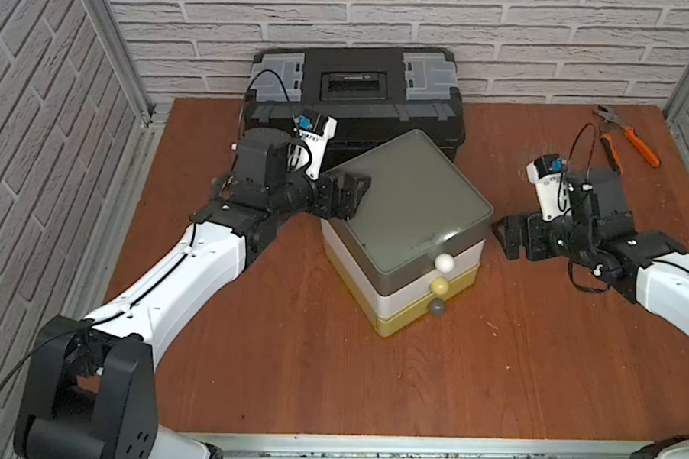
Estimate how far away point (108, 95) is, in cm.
112.8
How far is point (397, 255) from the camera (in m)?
0.761
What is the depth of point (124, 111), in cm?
120.8
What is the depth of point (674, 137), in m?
1.258
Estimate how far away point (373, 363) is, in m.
0.880
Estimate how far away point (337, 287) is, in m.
0.965
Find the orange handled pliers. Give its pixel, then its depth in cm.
(606, 130), 119.7 cm
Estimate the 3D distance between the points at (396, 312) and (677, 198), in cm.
62.5
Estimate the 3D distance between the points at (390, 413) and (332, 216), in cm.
31.8
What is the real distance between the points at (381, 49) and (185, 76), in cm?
43.8
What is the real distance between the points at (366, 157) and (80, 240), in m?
0.581
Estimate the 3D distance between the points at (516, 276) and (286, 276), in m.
0.407
